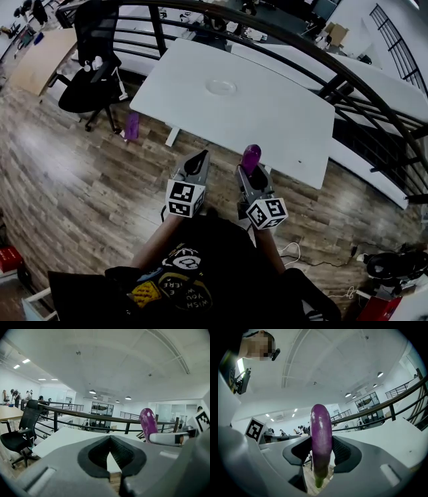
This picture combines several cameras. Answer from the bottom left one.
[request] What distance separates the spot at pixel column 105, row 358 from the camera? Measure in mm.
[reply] 2147 mm.
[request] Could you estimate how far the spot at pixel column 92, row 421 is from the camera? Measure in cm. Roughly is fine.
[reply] 916 cm.
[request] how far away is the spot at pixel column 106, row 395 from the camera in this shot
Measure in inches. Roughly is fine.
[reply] 275 in.
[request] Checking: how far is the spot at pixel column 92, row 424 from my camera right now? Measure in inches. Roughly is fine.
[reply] 357 in.
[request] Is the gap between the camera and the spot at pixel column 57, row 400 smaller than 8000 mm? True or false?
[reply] True.
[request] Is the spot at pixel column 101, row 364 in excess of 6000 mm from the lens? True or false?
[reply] False.
